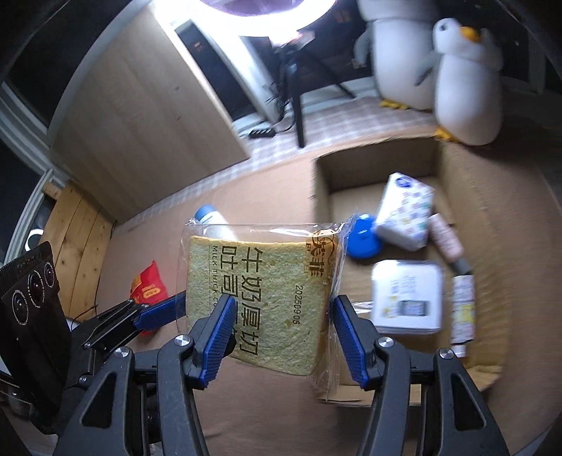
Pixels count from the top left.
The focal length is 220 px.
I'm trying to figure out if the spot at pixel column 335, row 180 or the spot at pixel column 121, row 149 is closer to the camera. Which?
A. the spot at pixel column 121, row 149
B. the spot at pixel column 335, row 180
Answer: B
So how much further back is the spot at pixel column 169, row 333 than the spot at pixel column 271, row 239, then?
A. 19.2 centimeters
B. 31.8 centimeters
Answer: A
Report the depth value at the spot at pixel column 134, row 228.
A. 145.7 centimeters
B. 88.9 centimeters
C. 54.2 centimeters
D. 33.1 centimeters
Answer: C
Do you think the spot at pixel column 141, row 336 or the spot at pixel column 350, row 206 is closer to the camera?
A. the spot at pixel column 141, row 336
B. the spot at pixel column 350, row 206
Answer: B
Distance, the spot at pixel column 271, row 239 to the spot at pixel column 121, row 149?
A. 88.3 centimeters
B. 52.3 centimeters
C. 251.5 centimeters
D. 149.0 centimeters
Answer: B
